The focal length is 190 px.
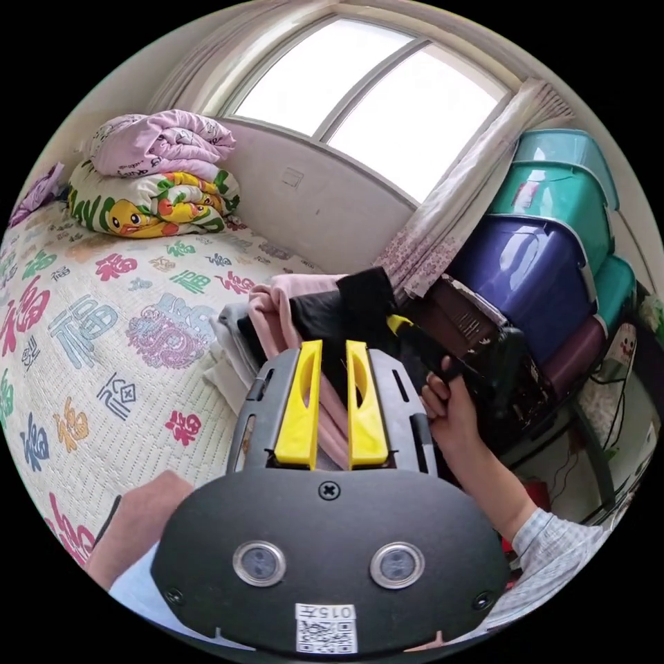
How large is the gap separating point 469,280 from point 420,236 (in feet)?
0.80

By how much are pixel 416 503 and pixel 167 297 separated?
470 millimetres

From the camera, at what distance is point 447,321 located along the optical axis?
0.53m

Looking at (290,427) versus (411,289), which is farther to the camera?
(411,289)

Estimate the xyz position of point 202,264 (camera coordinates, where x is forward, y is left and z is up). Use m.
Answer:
(0.443, 0.369, 0.203)

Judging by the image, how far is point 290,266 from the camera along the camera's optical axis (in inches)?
29.23

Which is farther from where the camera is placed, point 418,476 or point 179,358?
point 179,358

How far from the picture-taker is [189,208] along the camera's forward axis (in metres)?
0.43

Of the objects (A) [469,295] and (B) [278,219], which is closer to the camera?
(A) [469,295]

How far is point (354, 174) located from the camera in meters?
0.64

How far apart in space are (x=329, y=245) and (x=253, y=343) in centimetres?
72.9

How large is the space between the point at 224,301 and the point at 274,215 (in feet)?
1.98

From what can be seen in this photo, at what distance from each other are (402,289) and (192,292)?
70.7cm

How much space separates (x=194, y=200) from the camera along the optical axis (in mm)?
442

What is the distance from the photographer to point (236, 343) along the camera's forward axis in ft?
0.78

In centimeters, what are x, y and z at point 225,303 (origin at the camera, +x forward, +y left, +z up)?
(39.4, 24.8, 7.6)

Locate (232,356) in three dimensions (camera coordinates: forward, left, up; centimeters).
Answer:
(24.4, 14.1, -2.6)

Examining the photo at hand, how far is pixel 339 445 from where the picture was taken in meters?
0.21

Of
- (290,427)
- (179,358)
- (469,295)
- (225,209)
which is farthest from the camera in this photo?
(225,209)

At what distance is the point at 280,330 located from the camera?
0.742ft

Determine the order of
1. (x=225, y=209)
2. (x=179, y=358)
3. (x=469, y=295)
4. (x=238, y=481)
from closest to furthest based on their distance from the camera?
(x=238, y=481) < (x=179, y=358) < (x=469, y=295) < (x=225, y=209)

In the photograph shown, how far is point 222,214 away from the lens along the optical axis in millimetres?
659

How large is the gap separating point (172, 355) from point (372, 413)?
31.3 cm
